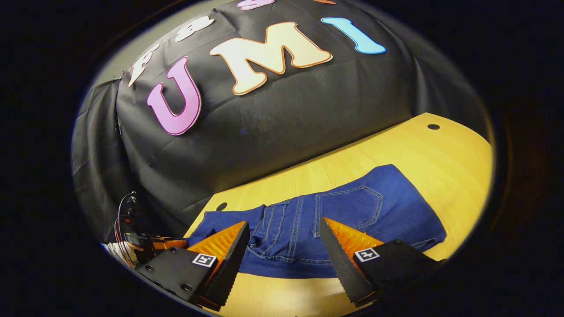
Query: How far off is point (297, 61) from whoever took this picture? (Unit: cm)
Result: approx. 33.6 centimetres
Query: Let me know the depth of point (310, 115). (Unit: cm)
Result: approx. 41.8 centimetres
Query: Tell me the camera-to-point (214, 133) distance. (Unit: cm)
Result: approx. 45.2 centimetres
